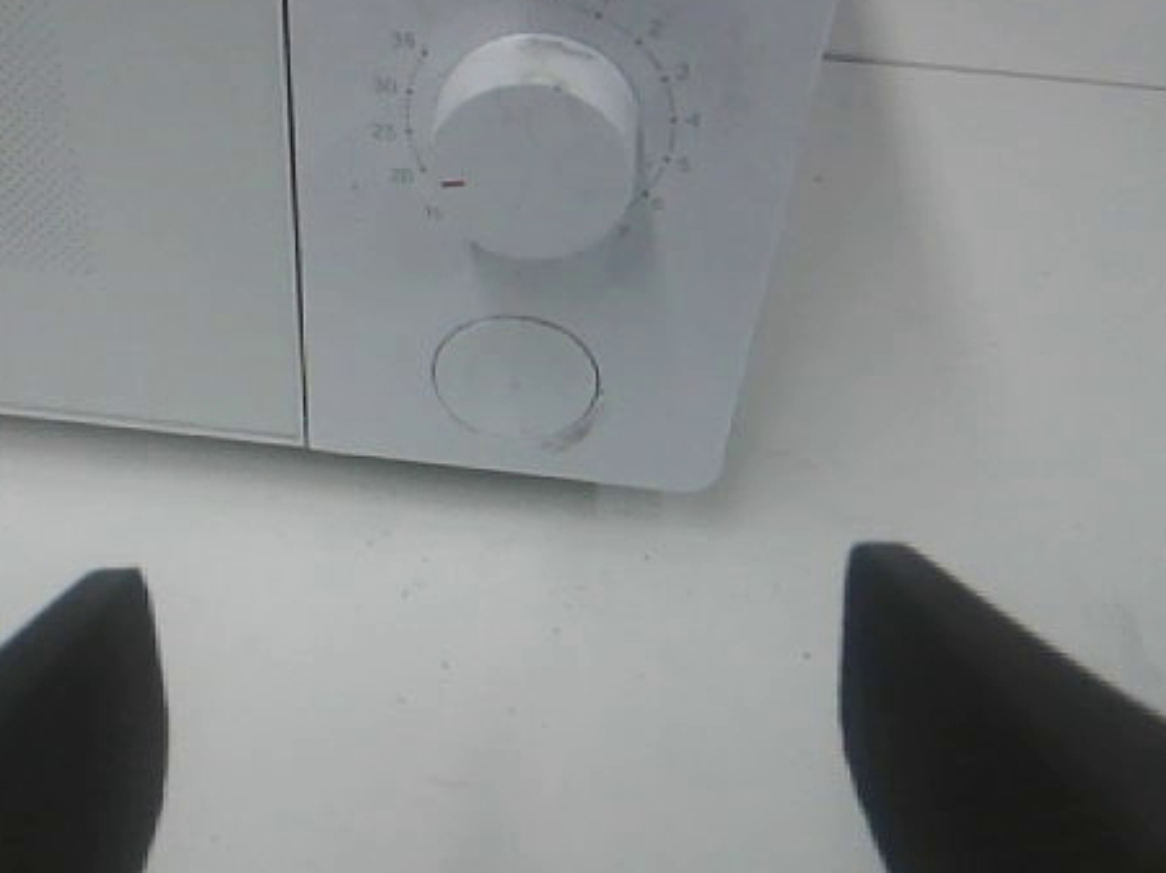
What would you say the width of the timer knob at (537, 146) is?
Approx. 3.5 centimetres

Determine whether the round door button at (519, 384) is wider than 2 centimetres. (Y/N)
Y

Distance between the round door button at (519, 384) and the timer knob at (537, 146) please
Approx. 7.0 centimetres

Let me know the depth of the round door button at (519, 384).
Approx. 27.3 centimetres

